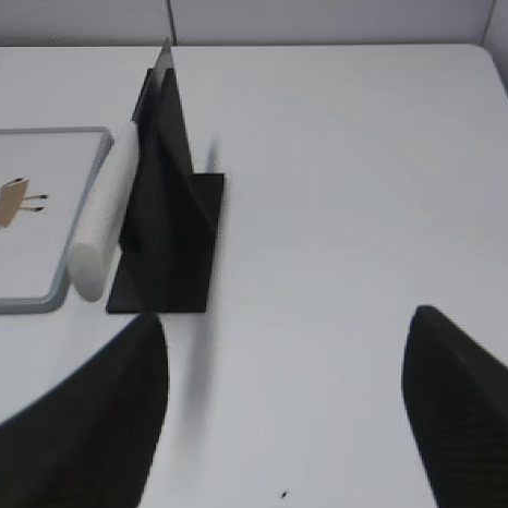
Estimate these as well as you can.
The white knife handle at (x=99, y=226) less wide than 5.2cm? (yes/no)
yes
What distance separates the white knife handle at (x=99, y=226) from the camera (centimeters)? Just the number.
28.2
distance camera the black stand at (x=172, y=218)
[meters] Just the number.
0.427
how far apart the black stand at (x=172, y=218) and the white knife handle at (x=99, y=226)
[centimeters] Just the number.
14.5
